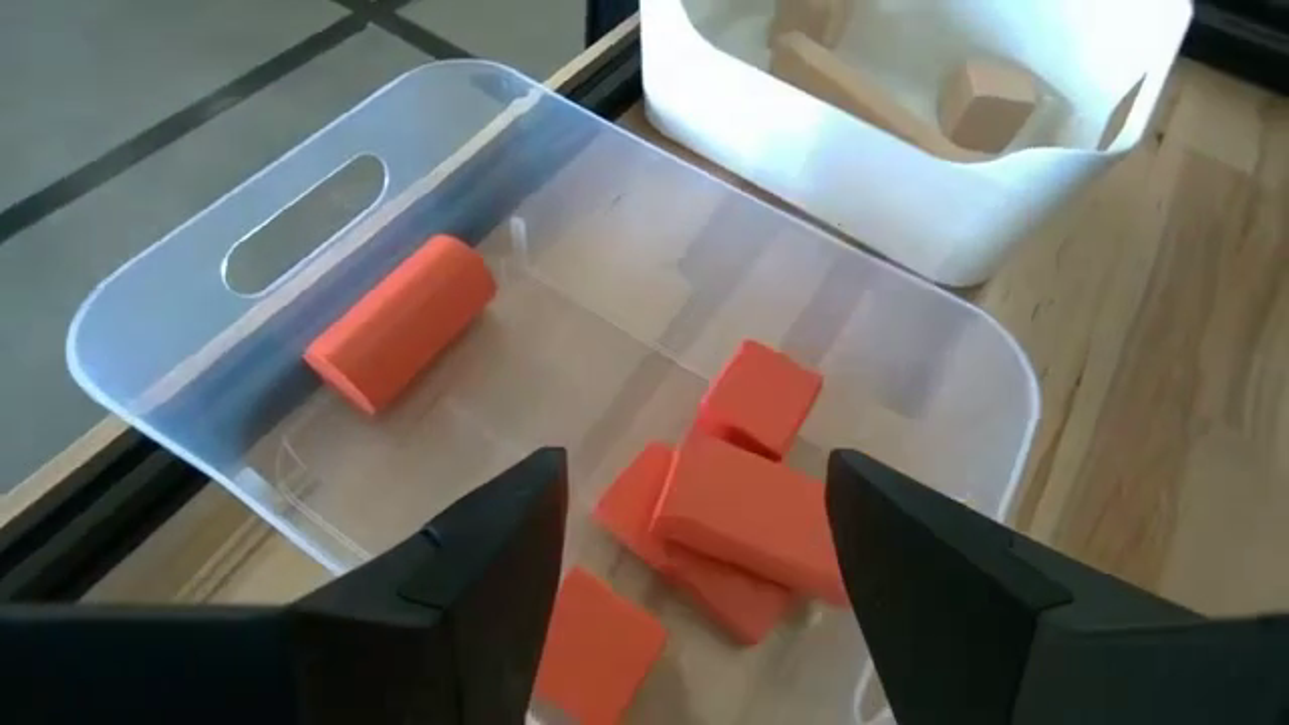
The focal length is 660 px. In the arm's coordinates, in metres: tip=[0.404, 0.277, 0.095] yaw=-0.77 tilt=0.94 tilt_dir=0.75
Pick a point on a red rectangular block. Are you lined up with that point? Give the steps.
Red rectangular block: at (740, 506)
Spot straight below the gripper: (662, 620)
Offset right in the image ~ 0.022 m
Offset up in the image ~ 0.027 m
Image right, in the arm's axes = (cos(yaw), sin(yaw)) = (cos(-0.77), sin(-0.77)) = (0.718, -0.696)
Image up, in the arm's axes = (-sin(yaw), cos(yaw)) = (0.696, 0.718)
Move = offset right * image right + offset up * image up = 0.022 * (0.718, -0.696) + 0.027 * (0.696, 0.718) = (0.035, 0.004) m
Goal = tip + move = (0.404, 0.277) + (0.035, 0.004) = (0.439, 0.281) m
Distance to move = sqrt(0.035**2 + 0.004**2) = 0.035 m
Lined up (within 0.02 m)? 0.035 >= 0.02, so no
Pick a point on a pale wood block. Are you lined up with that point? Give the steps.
Pale wood block: at (991, 89)
Spot straight below the gripper: (662, 620)
Offset right in the image ~ 0.150 m
Offset up in the image ~ 0.225 m
Image right, in the arm's axes = (cos(yaw), sin(yaw)) = (cos(-0.77), sin(-0.77)) = (0.718, -0.696)
Image up, in the arm's axes = (-sin(yaw), cos(yaw)) = (0.696, 0.718)
Move = offset right * image right + offset up * image up = 0.150 * (0.718, -0.696) + 0.225 * (0.696, 0.718) = (0.264, 0.057) m
Goal = tip + move = (0.404, 0.277) + (0.264, 0.057) = (0.668, 0.334) m
Distance to move = sqrt(0.264**2 + 0.057**2) = 0.270 m
Lined up (within 0.02 m)? 0.270 >= 0.02, so no
